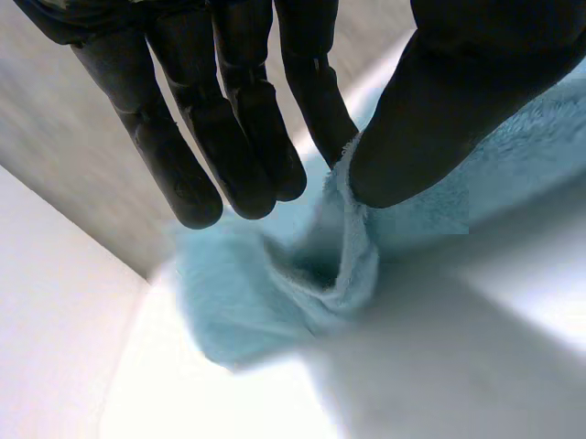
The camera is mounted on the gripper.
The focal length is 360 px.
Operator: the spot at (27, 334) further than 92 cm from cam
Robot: no
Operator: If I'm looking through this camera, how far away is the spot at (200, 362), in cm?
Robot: About 31.9 cm.
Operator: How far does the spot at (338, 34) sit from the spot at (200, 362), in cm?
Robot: My estimate is 60.3 cm.
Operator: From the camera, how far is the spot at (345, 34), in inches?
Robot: It's 26.0 in away.
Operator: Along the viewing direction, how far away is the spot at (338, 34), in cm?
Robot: I'd say 65.7 cm.
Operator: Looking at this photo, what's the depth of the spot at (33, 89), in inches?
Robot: It's about 22.7 in away.
